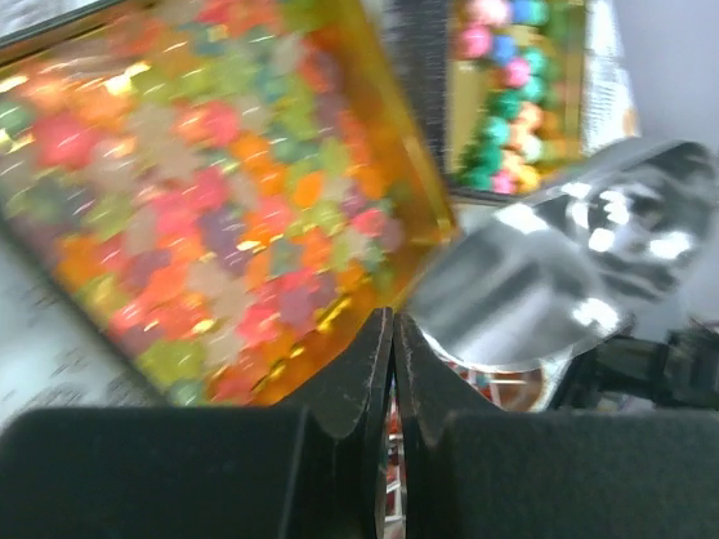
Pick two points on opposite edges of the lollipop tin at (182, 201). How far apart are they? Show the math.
Real span: about 17.4 cm
Opposite edges: (40, 266), (404, 101)
Span in the image = sqrt((404 - 40)^2 + (266 - 101)^2) = 400 px
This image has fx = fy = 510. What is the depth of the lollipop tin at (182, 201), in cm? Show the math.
Depth = focal length * real span / span in the image = 510 * 17.4 / 400 = 22.2 cm
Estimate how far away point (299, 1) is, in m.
0.242
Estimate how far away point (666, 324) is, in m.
0.726
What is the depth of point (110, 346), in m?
0.209
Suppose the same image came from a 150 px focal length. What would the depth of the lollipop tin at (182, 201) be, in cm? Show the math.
Depth = focal length * real span / span in the image = 150 * 17.4 / 400 = 6.5 cm
